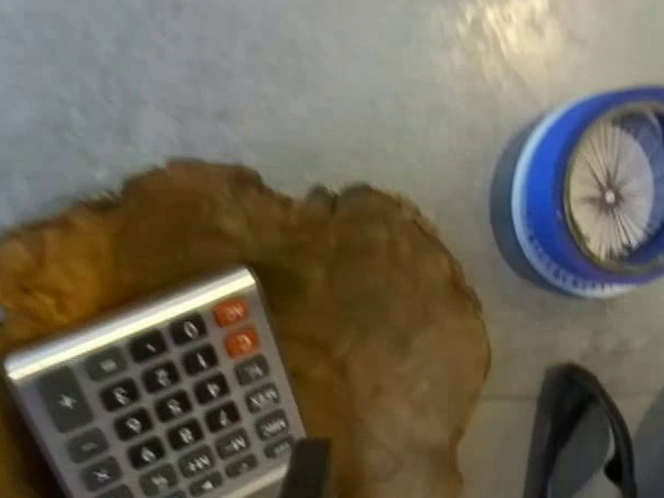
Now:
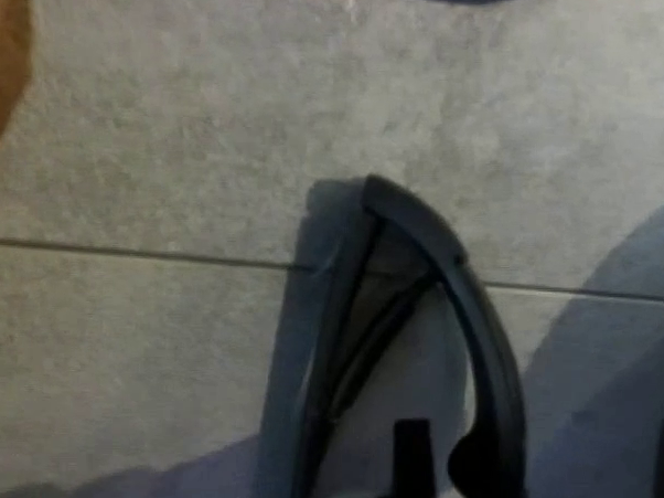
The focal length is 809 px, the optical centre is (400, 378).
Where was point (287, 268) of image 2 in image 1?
[537, 398]
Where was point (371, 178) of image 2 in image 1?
[567, 363]
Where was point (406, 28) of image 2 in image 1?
[578, 308]
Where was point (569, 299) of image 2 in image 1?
[655, 396]
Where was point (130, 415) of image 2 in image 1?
[484, 454]
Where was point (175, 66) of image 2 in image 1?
[501, 337]
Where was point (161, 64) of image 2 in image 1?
[497, 337]
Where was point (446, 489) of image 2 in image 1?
[604, 482]
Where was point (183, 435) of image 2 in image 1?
[501, 461]
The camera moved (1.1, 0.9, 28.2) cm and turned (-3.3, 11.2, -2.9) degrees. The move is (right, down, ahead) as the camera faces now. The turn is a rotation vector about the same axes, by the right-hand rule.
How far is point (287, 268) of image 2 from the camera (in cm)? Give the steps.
In image 1: (537, 398)
Lens distortion: small
Without the rotation = (537, 398) rotated by (3.3, -11.2, 2.9) degrees = (378, 354)
Disparity in x = 378 - 287 = 91 px
Pixels from centre = 378 - 400 = -22 px
Depth = (focal length · move right - pixels from centre · move ahead) / disparity = (809 · 1.1 - (-22) · 28.2) / 91 = (889.9 - (-620.4)) / 91 = 1510.3 / 91 = 16.6 cm
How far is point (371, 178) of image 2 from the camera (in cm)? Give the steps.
In image 1: (567, 363)
Lens distortion: small
Without the rotation = (567, 363) rotated by (3.3, -11.2, 2.9) degrees = (408, 321)
Disparity in y = 321 - 178 = 143 px
Pixels from centre = 321 - 378 = -57 px
Depth = (focal length · move down - pixels from centre · move ahead) / disparity = (809 · 0.9 - (-57) · 28.2) / 143 = (728.1 - (-1607.4)) / 143 = 2335.5 / 143 = 16.3 cm
